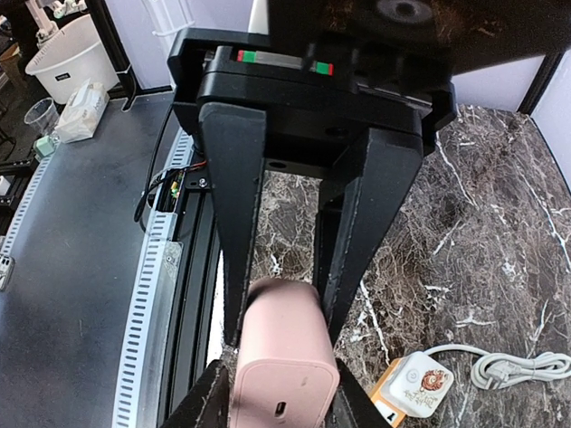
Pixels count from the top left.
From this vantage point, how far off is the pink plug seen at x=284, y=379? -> 7.2 centimeters
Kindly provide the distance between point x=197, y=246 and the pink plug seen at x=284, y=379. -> 40.2 centimeters
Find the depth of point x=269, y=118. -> 9.3 centimeters
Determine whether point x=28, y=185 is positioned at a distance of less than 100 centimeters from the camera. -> yes
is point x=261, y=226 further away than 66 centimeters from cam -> no
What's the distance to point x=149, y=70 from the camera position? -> 62.6 centimeters
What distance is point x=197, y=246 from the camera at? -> 45.2 centimeters
